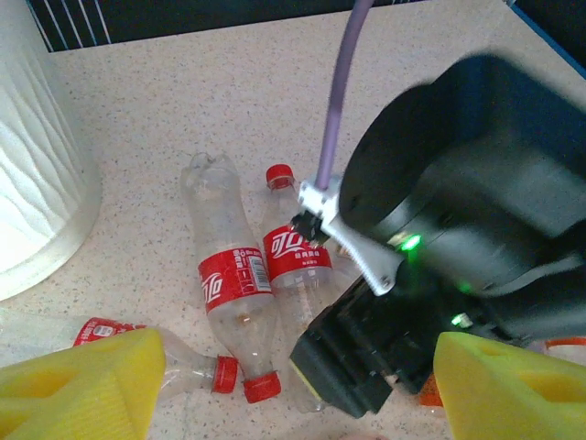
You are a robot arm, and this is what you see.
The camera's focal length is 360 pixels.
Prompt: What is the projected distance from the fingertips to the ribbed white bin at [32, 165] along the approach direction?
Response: Still 16.7 centimetres.

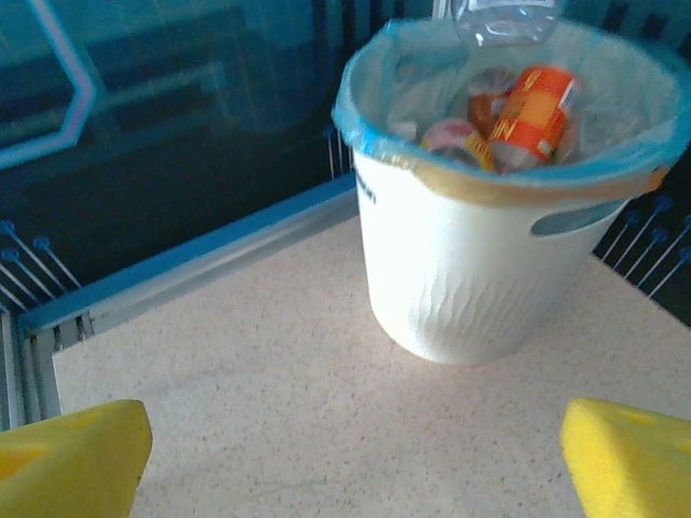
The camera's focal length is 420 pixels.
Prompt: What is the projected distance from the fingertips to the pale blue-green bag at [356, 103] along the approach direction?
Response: Still 29.4 centimetres.

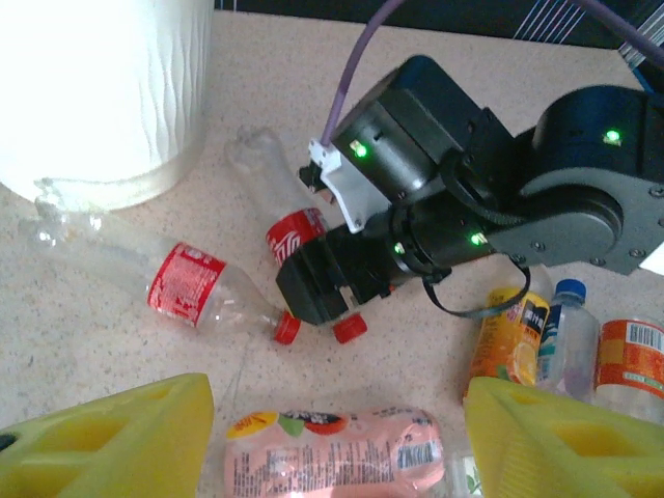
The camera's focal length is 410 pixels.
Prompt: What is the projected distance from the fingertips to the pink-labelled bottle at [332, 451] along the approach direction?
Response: Still 12.8 centimetres.

